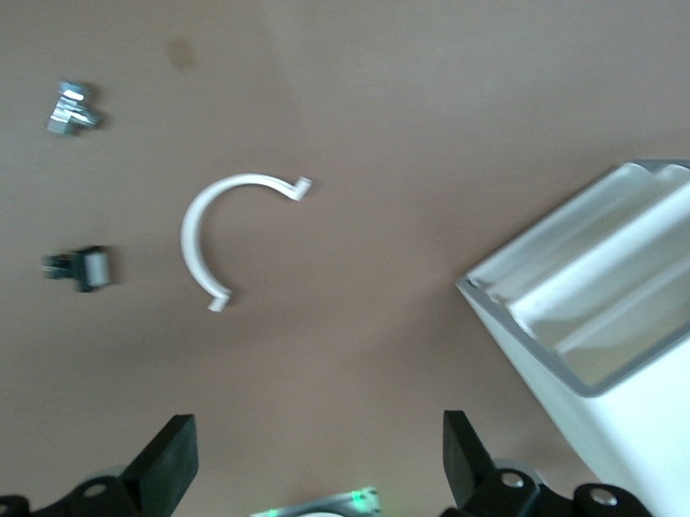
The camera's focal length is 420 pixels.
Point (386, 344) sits 57.5 centimetres from the camera.
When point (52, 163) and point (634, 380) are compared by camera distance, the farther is point (52, 163).
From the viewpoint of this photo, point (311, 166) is 50.1 centimetres away.
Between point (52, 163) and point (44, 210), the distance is 5.7 centimetres.
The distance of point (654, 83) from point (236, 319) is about 60.5 centimetres.
